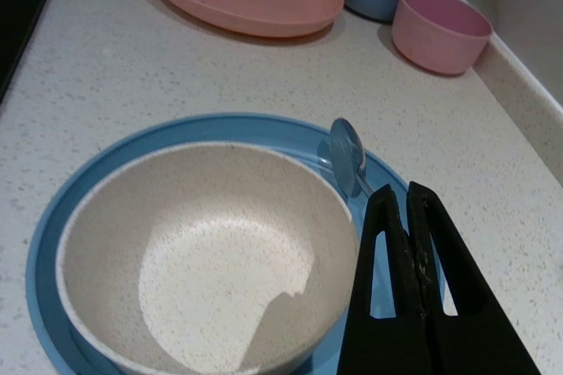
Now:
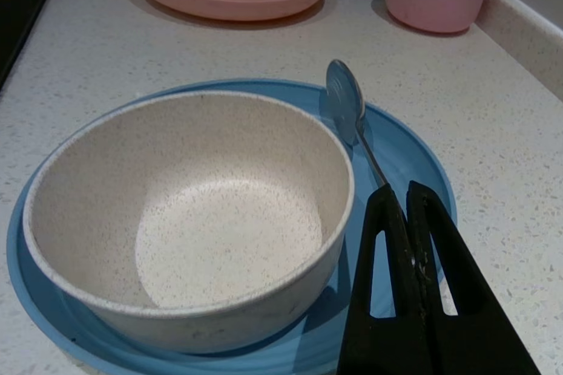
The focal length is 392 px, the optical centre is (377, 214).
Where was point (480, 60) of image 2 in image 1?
[473, 106]
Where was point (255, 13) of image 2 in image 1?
[269, 31]
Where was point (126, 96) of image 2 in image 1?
[138, 104]
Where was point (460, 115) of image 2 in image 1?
[451, 162]
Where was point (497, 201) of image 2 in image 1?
[477, 253]
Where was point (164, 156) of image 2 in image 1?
[185, 186]
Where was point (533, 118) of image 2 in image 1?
[514, 173]
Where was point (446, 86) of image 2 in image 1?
[441, 130]
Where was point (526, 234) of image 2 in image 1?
[499, 288]
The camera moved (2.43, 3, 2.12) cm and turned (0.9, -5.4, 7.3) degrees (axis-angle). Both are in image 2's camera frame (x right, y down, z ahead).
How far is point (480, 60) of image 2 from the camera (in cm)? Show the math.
Same point in image 1: (473, 106)
Lens distortion: small
Corrected for the turn = (473, 106) rotated by (-0.9, 5.4, -7.3) degrees = (498, 96)
Parallax in y = 96 - 60 = 36 px
Pixels from centre = 96 - 214 = -118 px
Depth = (focal length * move down - pixels from centre * move ahead) / parallax = (392 * 3 - (-118) * 2.12) / 36 = (1176 - (-250.16)) / 36 = 1426.16 / 36 = 39.6 cm
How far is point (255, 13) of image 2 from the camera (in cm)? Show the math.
Same point in image 1: (269, 31)
Lens distortion: small
Corrected for the turn = (269, 31) rotated by (-0.9, 5.4, -7.3) degrees = (287, 55)
Parallax in y = 55 - 13 = 42 px
Pixels from centre = 55 - 214 = -159 px
Depth = (focal length * move down - pixels from centre * move ahead) / parallax = (392 * 3 - (-159) * 2.12) / 42 = (1176 - (-337.08)) / 42 = 1513.08 / 42 = 36.0 cm
